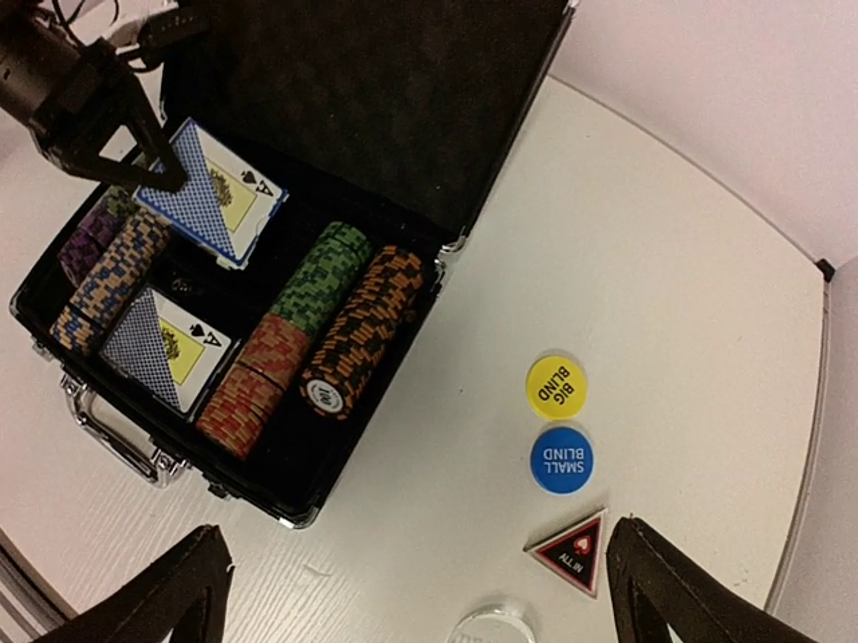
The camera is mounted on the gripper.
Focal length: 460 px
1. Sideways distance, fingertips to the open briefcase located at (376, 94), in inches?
1.0in to the left
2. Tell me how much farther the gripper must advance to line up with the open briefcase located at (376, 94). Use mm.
274mm
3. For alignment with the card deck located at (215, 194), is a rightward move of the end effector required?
nope
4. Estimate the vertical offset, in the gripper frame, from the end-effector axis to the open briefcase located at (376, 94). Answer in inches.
3.9in up
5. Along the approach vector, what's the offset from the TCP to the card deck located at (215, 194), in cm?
23.1cm
